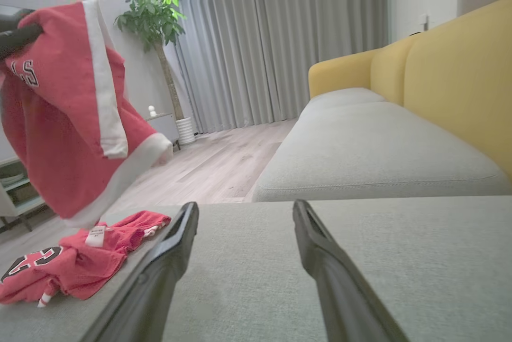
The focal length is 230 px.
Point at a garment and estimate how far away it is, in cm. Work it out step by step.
Location: (68, 162)
Edges: (25, 17), (118, 196)
Apparent size = sqrt((118 - 25)^2 + (196 - 17)^2) = 202 px
Actual size: about 19.4 cm
Depth = focal length * actual size / apparent size = 230 * 19.4 / 202 = 22.1 cm
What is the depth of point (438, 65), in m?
0.823
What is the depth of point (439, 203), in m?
0.330
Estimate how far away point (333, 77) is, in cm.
241.8
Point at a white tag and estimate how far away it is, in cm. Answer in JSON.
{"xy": [93, 241], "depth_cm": 35.8}
